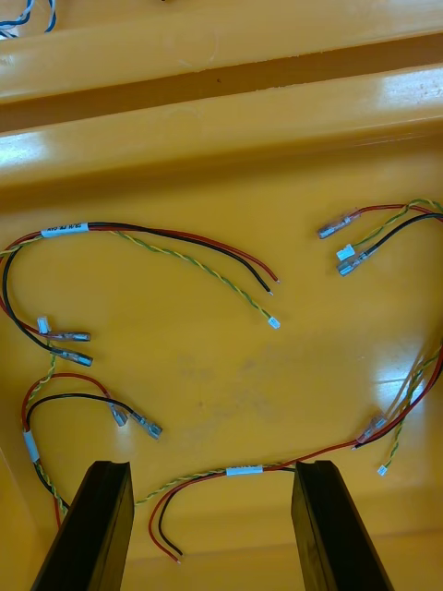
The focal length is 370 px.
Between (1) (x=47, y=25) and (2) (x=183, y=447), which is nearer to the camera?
(1) (x=47, y=25)

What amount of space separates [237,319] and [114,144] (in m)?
0.12

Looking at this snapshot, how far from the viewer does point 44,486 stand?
0.24 m

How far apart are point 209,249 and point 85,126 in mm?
90

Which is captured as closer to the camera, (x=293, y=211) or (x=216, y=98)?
(x=216, y=98)

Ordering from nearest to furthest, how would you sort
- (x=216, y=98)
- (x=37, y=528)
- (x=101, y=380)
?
(x=216, y=98)
(x=101, y=380)
(x=37, y=528)

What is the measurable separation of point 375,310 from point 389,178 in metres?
0.07

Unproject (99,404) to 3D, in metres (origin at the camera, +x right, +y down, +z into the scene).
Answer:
(-0.068, 0.066, 0.217)

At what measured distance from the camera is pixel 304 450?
0.23 metres

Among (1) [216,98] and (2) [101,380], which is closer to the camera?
(1) [216,98]

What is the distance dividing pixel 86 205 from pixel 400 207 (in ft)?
0.51

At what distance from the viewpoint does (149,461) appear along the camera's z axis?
0.767ft

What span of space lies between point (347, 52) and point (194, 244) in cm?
10.8

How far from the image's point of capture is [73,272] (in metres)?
0.19

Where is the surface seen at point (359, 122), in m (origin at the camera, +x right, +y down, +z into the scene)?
(0.043, -0.051, 0.108)

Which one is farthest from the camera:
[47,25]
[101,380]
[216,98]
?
[101,380]

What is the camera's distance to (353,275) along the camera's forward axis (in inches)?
7.52

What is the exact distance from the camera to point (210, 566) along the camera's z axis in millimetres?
263

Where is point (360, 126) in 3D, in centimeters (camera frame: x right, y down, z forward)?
(4.4, -5.0, 10.8)

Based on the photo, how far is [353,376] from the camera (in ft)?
0.70

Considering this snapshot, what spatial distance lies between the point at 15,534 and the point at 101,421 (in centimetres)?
10.5

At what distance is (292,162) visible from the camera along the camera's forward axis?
6.74 inches

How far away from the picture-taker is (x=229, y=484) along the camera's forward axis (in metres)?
0.24
